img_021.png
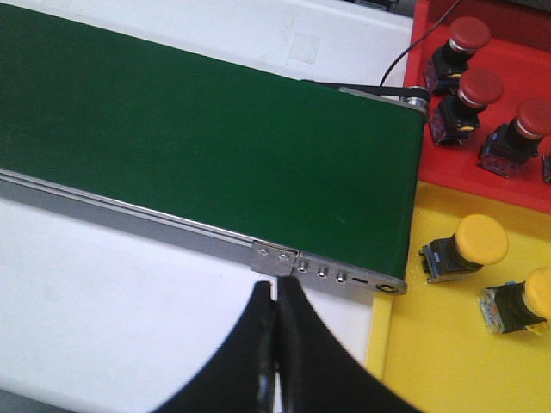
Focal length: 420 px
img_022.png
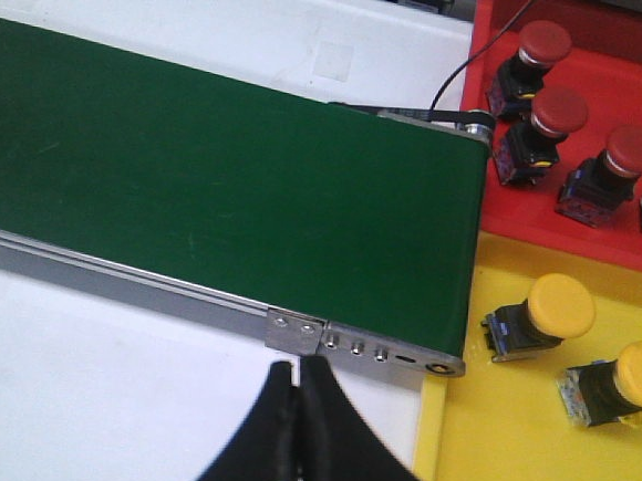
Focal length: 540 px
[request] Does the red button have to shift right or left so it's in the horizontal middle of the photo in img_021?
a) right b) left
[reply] b
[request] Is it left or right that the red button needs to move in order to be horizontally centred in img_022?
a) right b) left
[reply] b
